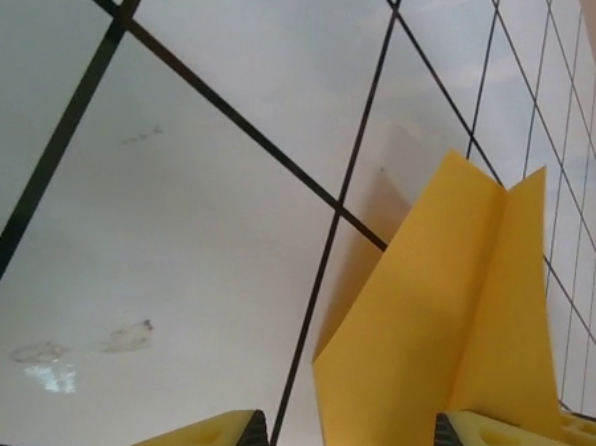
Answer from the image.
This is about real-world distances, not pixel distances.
1. Quick check: how far is the spot at pixel 180,294 from the spot at pixel 539,44?
15.5 inches
2. depth of the spot at pixel 92,203
4.9 inches
3. I'd like to know the distance between the spot at pixel 578,241 and the spot at pixel 538,162.
6.6 inches
4. Find the distance between the spot at pixel 511,397 and the camera.
6.6 inches
5. How far away does the spot at pixel 578,241 sit from the point where this was shot?
20.9 inches
6. Determine whether the spot at pixel 180,294 is located at a distance greater than 10 inches from the camera. True or false?
false
